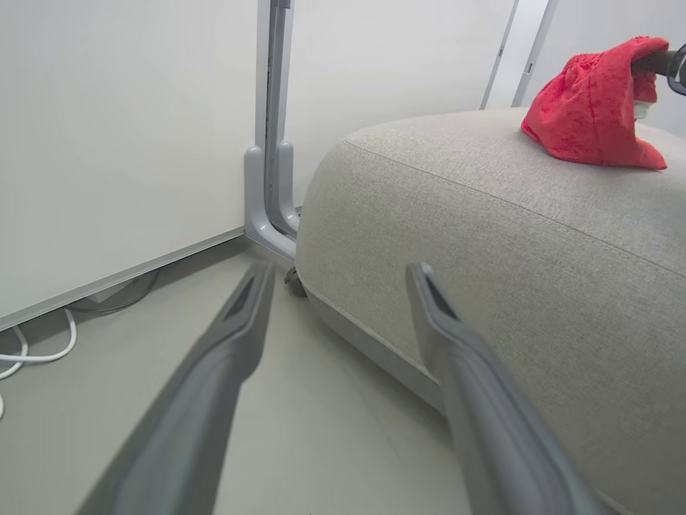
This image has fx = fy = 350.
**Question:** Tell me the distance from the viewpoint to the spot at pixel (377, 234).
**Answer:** 392 mm

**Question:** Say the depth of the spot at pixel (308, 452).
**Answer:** 440 mm

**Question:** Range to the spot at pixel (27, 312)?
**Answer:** 471 mm

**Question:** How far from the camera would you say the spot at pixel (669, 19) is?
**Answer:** 893 mm

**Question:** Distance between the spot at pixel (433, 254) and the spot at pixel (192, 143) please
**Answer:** 421 mm

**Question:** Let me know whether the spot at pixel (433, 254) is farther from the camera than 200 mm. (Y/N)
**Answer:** Y

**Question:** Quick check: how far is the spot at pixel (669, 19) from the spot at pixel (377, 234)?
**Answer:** 1214 mm

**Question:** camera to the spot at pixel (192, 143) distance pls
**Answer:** 546 mm

